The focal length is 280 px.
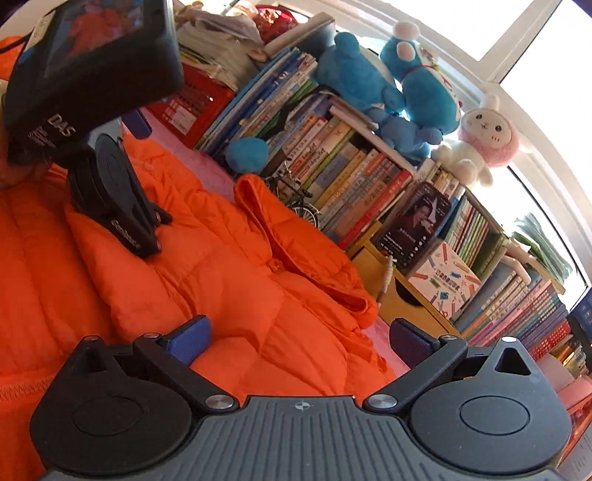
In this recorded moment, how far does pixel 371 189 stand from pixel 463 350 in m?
0.436

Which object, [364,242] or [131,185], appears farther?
[364,242]

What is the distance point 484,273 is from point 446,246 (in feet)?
0.444

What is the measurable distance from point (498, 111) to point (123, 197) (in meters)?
0.692

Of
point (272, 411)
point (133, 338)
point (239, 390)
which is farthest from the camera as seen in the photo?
point (239, 390)

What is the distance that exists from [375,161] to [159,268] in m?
0.424

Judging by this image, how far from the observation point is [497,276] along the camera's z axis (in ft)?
1.457

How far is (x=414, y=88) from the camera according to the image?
1.373ft

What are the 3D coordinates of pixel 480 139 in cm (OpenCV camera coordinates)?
(37.1, -24.0, 45.5)

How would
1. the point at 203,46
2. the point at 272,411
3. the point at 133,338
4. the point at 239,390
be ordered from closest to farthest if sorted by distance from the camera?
the point at 272,411 → the point at 133,338 → the point at 239,390 → the point at 203,46

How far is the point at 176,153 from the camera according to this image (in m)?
0.410

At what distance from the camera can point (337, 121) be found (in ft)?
1.550

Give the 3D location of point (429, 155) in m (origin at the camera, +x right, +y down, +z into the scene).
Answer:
(0.260, -0.204, 0.501)

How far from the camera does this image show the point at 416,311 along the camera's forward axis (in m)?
0.448

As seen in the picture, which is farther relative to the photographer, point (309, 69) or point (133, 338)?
point (309, 69)

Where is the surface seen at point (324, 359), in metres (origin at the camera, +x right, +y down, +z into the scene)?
(0.016, 0.073, 0.184)

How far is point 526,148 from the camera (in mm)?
468

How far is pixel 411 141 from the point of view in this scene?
45.3 centimetres

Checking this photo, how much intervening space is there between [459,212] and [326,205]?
264 millimetres

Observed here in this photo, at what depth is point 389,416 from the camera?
0.051 m

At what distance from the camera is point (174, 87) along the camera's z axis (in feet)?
0.264

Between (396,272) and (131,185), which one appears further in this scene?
(396,272)

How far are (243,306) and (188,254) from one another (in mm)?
52
